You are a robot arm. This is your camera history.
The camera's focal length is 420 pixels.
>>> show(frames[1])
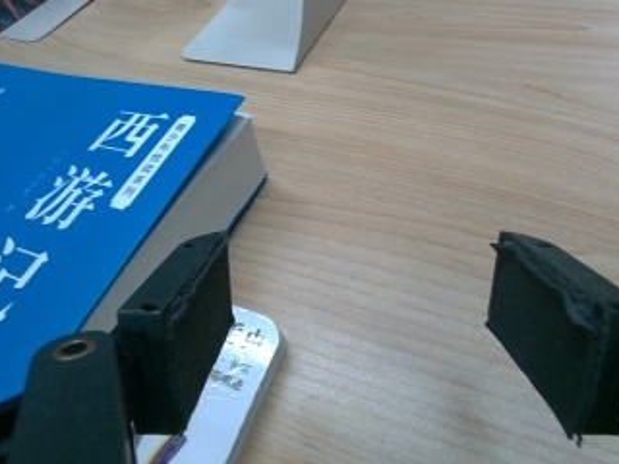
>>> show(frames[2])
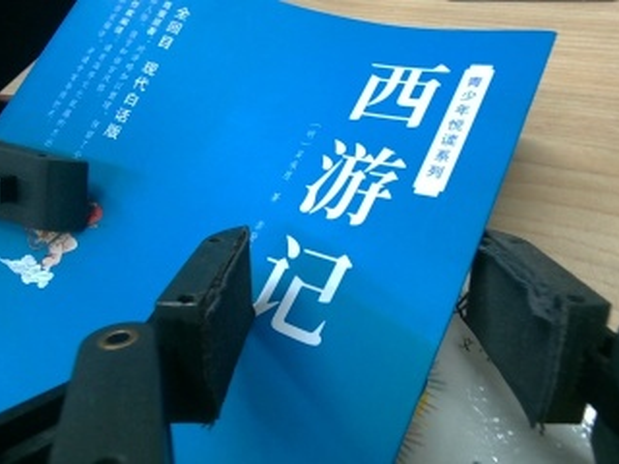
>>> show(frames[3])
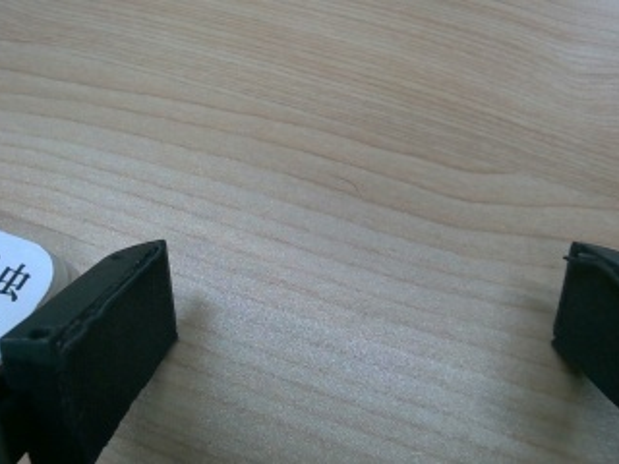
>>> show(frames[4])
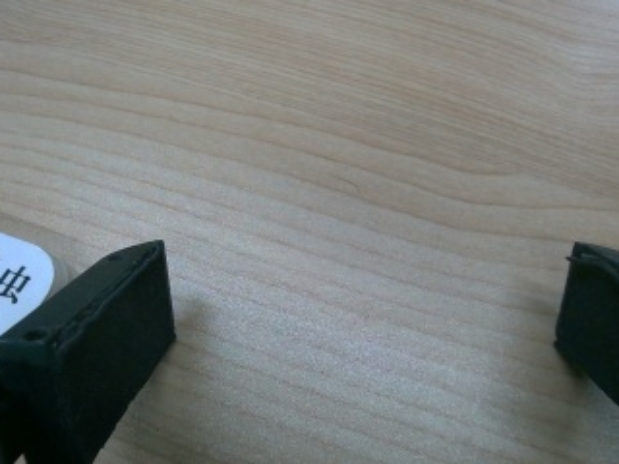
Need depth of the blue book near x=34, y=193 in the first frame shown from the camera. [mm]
151
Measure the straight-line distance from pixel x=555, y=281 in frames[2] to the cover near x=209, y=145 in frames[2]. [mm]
100
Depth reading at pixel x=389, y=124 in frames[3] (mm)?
124
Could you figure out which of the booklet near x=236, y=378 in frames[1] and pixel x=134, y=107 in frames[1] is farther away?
pixel x=134, y=107 in frames[1]
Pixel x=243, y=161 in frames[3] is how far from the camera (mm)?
120
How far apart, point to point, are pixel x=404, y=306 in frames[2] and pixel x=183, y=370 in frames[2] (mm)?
44
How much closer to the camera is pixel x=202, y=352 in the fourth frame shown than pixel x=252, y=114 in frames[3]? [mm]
32
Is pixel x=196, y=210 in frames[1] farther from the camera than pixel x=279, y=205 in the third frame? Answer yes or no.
Yes
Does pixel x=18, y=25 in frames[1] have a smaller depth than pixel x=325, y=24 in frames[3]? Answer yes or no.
No
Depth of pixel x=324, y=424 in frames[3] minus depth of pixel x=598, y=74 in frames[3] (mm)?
-42
